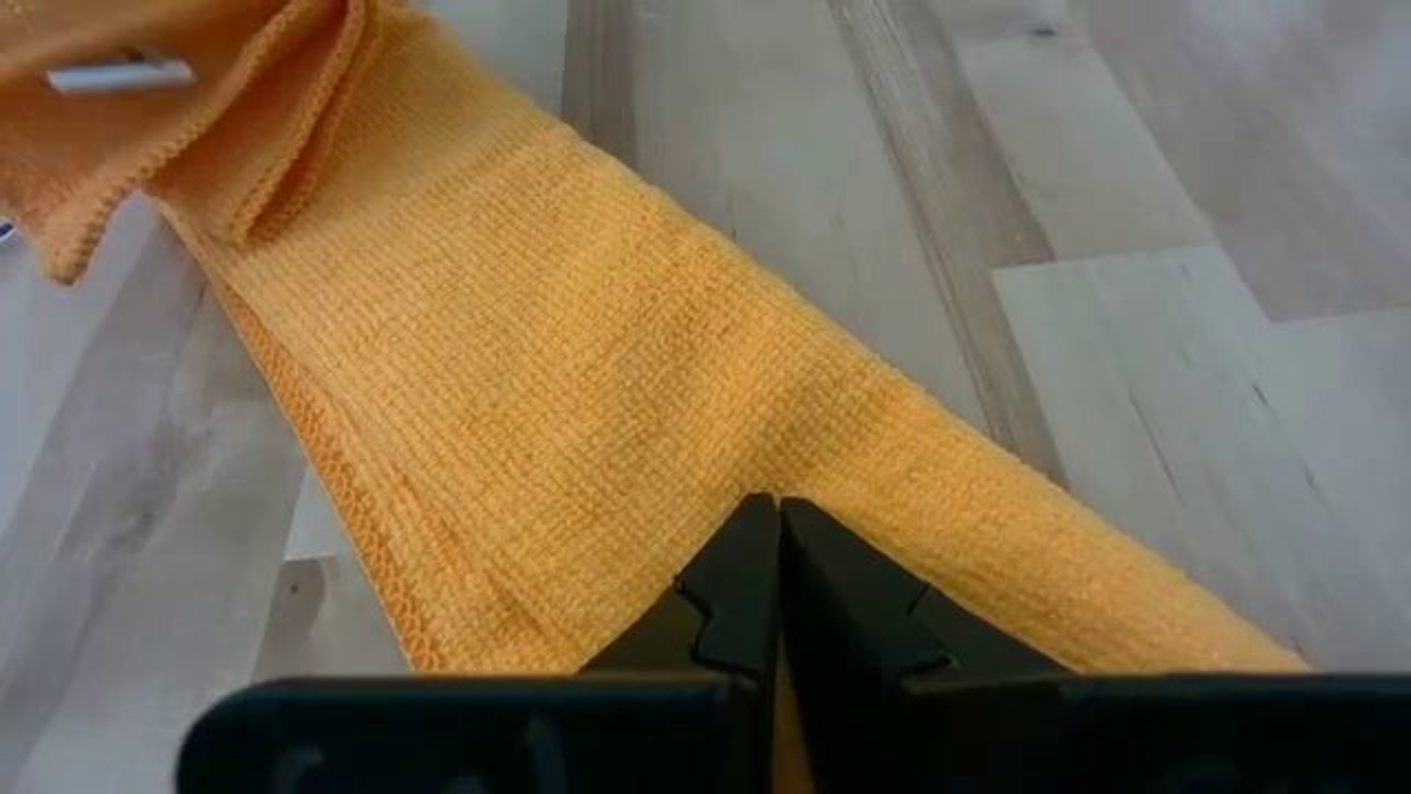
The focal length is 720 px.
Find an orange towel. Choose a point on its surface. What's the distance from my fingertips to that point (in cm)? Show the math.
Where the fingertips would meet: pixel (777, 528), depth: about 11.0 cm
Orange towel: pixel (728, 442), depth: about 11.5 cm
Ahead = object depth - fingertip depth = 11.5 - 11.0 = 0.5 cm
Right of the fingertips: about -0.7 cm
Down from the fingertips: about -1.3 cm
Straight-line distance = sqrt(ahead^2 + right^2 + down^2) = sqrt(0.5^2 + (-0.7)^2 + (-1.3)^2) = 1.6 cm
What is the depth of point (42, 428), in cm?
14.4
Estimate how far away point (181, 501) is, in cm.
13.1
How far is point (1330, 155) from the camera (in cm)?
14.3
